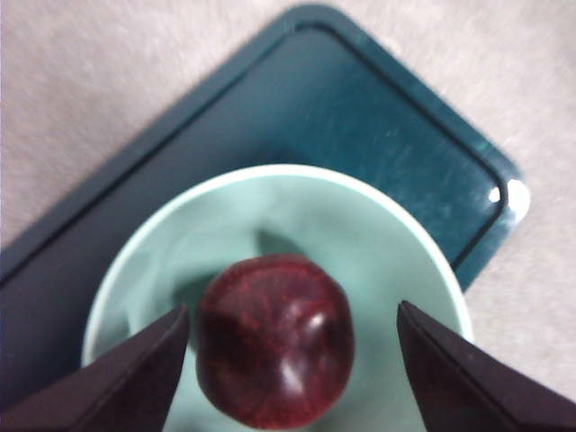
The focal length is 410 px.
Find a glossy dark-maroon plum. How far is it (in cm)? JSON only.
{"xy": [274, 338], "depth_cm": 12.9}
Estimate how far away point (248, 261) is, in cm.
15.6
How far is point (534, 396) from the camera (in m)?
0.073
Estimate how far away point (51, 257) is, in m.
0.182
